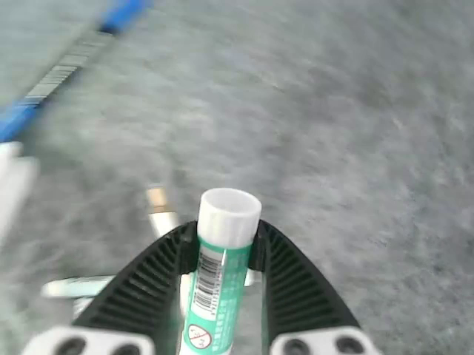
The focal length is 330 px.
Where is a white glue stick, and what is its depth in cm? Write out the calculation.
Location: (229, 211)
Opposite edges: (196, 270), (245, 278)
Apparent size = sqrt((245 - 196)^2 + (278 - 270)^2) = 50 px
Real size ≈ 1.8 cm
Distance = focal length * real size / apparent size = 330 * 1.8 / 50 = 11.9 cm
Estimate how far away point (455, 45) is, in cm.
16.4
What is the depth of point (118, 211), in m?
0.211
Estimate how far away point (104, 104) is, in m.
0.203
